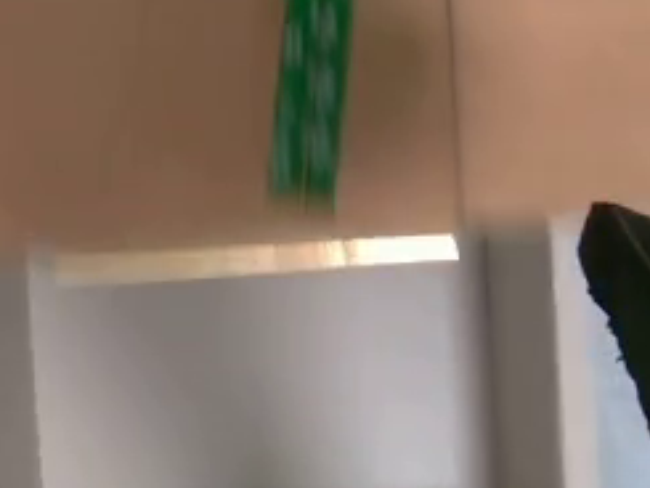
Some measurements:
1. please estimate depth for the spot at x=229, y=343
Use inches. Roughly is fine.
24 inches
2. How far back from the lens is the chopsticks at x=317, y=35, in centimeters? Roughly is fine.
21 centimeters
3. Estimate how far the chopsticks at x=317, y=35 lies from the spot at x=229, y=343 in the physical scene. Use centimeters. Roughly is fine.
42 centimeters
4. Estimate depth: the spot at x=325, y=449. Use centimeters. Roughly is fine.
61 centimeters
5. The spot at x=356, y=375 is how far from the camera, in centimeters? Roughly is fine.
61 centimeters
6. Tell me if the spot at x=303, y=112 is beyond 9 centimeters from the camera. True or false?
true
